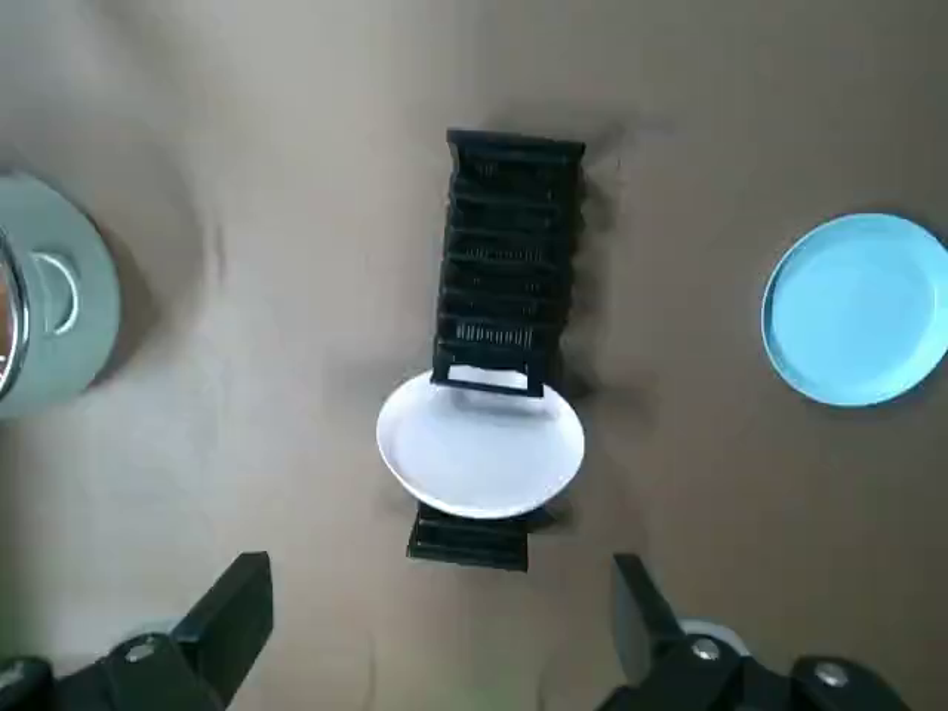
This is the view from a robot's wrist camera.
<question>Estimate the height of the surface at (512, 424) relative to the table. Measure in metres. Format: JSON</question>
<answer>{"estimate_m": 0.049}</answer>
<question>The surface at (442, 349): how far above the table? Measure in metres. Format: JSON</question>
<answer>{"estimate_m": 0.037}</answer>
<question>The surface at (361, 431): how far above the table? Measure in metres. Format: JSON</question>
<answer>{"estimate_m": 0.000}</answer>
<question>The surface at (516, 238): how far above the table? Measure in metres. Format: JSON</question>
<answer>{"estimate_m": 0.033}</answer>
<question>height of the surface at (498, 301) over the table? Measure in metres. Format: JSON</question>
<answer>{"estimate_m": 0.038}</answer>
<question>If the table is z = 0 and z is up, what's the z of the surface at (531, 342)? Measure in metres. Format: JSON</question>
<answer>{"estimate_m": 0.043}</answer>
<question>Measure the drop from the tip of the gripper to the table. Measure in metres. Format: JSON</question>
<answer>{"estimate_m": 0.441}</answer>
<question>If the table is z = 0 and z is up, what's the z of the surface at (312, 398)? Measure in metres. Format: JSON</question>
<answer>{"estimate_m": 0.000}</answer>
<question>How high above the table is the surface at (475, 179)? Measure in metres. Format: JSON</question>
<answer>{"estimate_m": 0.019}</answer>
